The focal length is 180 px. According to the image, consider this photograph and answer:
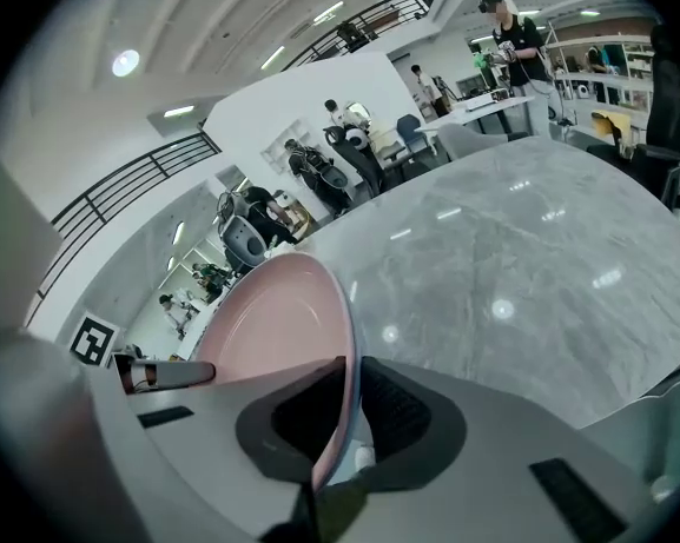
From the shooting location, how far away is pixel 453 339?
18.4 cm

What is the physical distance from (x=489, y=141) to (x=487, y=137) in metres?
0.029

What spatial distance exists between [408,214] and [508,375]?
39.2cm

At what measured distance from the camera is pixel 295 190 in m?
3.829

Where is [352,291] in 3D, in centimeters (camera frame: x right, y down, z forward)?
(2.7, 4.2, 36.5)

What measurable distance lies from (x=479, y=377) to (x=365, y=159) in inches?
71.57

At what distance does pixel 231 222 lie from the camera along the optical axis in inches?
51.90

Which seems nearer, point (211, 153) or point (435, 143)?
point (435, 143)

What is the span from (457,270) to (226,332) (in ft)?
1.119

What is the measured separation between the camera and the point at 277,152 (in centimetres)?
328.2

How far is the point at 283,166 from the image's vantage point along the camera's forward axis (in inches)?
137.30

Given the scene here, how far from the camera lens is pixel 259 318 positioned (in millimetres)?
201

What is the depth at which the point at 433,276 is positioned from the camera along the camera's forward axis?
10.32 inches

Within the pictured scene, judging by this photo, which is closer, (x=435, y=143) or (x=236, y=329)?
(x=236, y=329)

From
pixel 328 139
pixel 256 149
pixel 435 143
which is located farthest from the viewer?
pixel 256 149

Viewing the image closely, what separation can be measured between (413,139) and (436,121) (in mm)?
1990

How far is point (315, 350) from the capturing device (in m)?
0.147

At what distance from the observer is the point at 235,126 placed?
295.0 cm

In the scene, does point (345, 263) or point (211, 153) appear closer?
point (345, 263)

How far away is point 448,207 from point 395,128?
3359 mm

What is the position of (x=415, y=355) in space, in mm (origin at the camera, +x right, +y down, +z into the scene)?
(95, 108, 203)

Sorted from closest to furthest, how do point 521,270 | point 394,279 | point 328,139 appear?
point 521,270 < point 394,279 < point 328,139

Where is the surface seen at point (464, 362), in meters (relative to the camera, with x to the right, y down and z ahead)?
(0.139, 0.103, 0.160)
